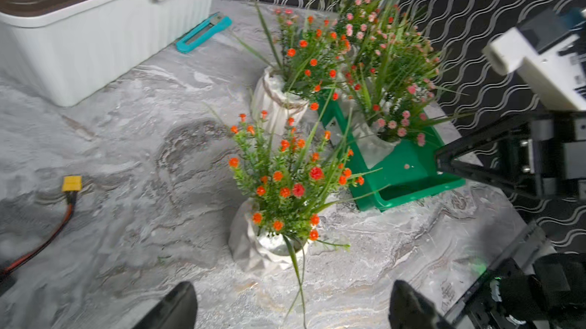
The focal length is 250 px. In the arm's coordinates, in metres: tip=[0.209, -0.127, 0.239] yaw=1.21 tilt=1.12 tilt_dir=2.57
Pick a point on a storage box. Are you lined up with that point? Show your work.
Storage box: pixel (56, 13)
Spot straight below the gripper: (210, 326)
Gap right in the image ≈ -0.194 m
Gap up in the image ≈ 0.217 m
Image right, in the arm's axes = (cos(yaw), sin(yaw)) = (cos(1.21), sin(1.21)) = (0.353, 0.936)
Image up, in the arm's axes = (-sin(yaw), cos(yaw)) = (-0.936, 0.353)
Move = gap right × image right + gap up × image up = -0.194 × (0.353, 0.936) + 0.217 × (-0.936, 0.353) = (-0.272, -0.105) m
Target = tip + move = (0.209, -0.127) + (-0.272, -0.105) = (-0.063, -0.232) m
Distance to move = √((-0.272)² + (-0.105)²) = 0.292 m
Lined up (within 0.02 m)? 0.292 ≥ 0.02, so no
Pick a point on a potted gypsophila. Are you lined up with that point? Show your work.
Potted gypsophila: pixel (288, 176)
Spot straight below the gripper: (210, 326)
Gap right in the image ≈ 0.025 m
Gap up in the image ≈ 0.094 m
Image right, in the arm's axes = (cos(yaw), sin(yaw)) = (cos(1.21), sin(1.21)) = (0.353, 0.936)
Image up, in the arm's axes = (-sin(yaw), cos(yaw)) = (-0.936, 0.353)
Move = gap right × image right + gap up × image up = 0.025 × (0.353, 0.936) + 0.094 × (-0.936, 0.353) = (-0.079, 0.057) m
Target = tip + move = (0.209, -0.127) + (-0.079, 0.057) = (0.130, -0.070) m
Distance to move = √((-0.079)² + 0.057²) = 0.097 m
Lined up (within 0.02 m)? 0.097 ≥ 0.02, so no
